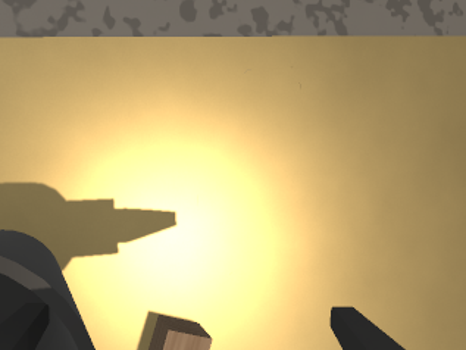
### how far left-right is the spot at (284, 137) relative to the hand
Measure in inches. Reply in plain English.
1.9 inches to the right, more or less.

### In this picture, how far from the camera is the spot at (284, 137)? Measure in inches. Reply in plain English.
Its depth is about 8.1 inches.

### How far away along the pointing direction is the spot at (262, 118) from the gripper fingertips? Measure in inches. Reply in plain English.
The spot at (262, 118) is 4.3 inches ahead.

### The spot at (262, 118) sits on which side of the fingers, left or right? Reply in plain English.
The answer is right.

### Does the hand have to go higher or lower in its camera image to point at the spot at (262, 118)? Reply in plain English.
Up in the wrist-cam view.

